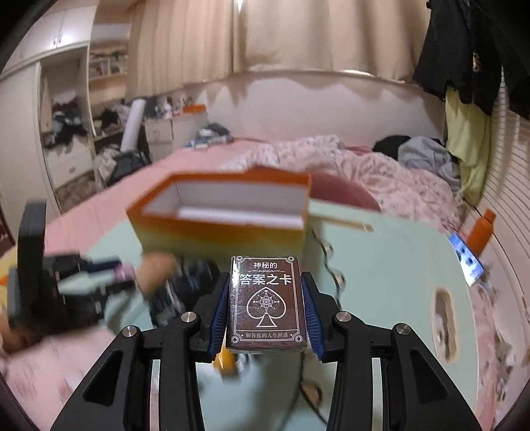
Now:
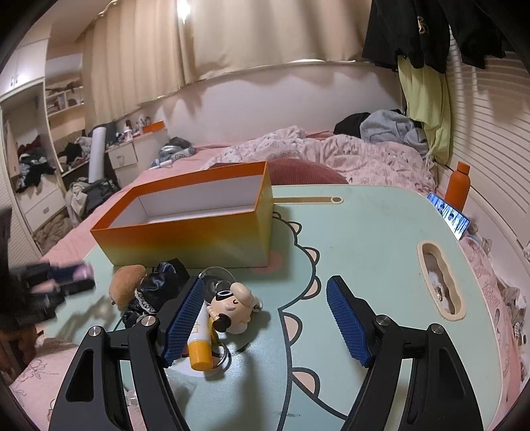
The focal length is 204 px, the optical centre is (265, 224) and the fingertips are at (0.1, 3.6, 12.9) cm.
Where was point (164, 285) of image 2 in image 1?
[199, 284]
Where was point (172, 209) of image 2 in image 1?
[206, 201]
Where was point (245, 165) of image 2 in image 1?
[288, 176]
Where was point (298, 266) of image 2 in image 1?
[324, 288]
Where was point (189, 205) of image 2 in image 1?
[225, 202]
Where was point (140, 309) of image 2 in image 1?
[170, 303]
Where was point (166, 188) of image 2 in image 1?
[206, 181]
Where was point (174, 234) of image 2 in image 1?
[210, 232]
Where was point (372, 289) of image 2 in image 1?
[382, 319]
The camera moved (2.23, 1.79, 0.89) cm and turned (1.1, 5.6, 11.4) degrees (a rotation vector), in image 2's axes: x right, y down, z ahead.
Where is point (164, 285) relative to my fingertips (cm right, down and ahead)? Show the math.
Match in image 1: (199, 284)
Lens distortion: too large to triangulate
Depth ≈ 15.2 cm
Right of the camera ≈ -8.6 cm
Down from the camera ≈ 5.1 cm
From the fingertips = (right, down, depth) - fingertips = (-8.6, 5.1, 15.2) - (0.1, 3.6, 12.9) = (-8.7, 1.5, 2.3) cm
Between the fingers? no
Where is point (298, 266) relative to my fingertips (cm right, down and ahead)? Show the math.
Match in image 1: (324, 288)
Lens distortion: too large to triangulate
Depth ≈ 20.1 cm
Right of the camera = (x - centre x) * depth / focal length = (298 - 265) * 20.1 / 204 = 3.3 cm
Down from the camera = (y - centre y) * depth / focal length = (266 - 224) * 20.1 / 204 = 4.1 cm
From the fingertips = (right, down, depth) - fingertips = (3.3, 4.1, 20.1) - (0.1, 3.6, 12.9) = (3.2, 0.5, 7.2) cm
Between the fingers? no
